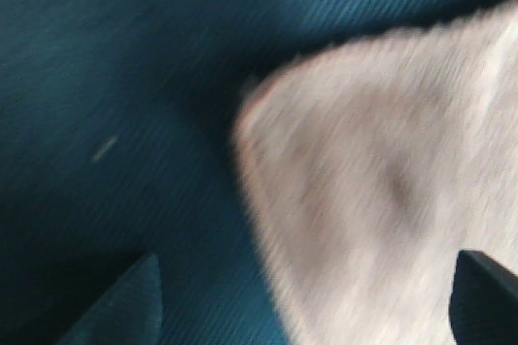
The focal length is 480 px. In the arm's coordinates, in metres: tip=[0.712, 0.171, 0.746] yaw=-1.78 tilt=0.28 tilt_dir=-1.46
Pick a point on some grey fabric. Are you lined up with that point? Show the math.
Grey fabric: pixel (385, 139)
Spot straight below the gripper: (294, 263)
Gap right in the image ~ 0.025 m
Gap up in the image ~ 0.034 m
Image right, in the arm's axes = (cos(yaw), sin(yaw)) = (cos(-1.78), sin(-1.78)) = (-0.208, -0.978)
Image up, in the arm's axes = (-sin(yaw), cos(yaw)) = (0.978, -0.208)
Move = gap right * image right + gap up * image up = 0.025 * (-0.208, -0.978) + 0.034 * (0.978, -0.208) = (0.028, -0.032) m
Goal = tip + move = (0.712, 0.171) + (0.028, -0.032) = (0.740, 0.139) m
Distance to move = sqrt(0.028**2 + (-0.032)**2) = 0.043 m
Lined up (within 0.02 m)? 0.043 >= 0.02, so no
